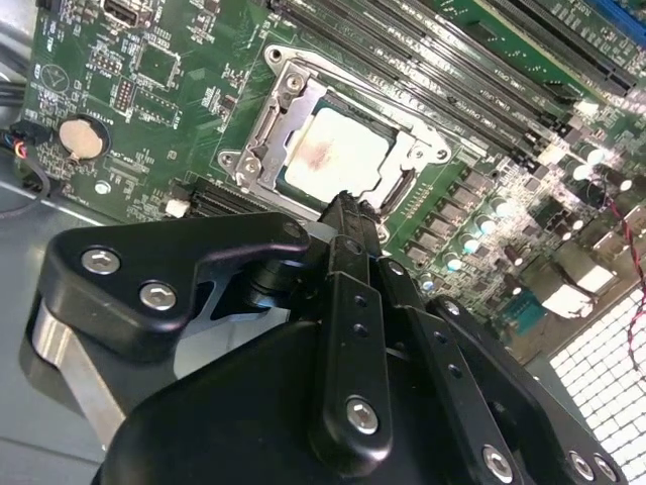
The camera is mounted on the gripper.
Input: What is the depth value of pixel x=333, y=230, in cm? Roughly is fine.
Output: Looks like 14 centimetres.
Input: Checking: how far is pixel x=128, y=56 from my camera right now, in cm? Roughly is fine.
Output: Somewhere near 18 centimetres.
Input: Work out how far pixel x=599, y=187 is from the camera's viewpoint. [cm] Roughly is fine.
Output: Its depth is about 20 centimetres.
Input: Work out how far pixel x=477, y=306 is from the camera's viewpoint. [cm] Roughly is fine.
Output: 26 centimetres.
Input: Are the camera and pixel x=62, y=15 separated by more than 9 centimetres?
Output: yes
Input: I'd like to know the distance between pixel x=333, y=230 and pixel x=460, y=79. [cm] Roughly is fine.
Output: My estimate is 10 centimetres.
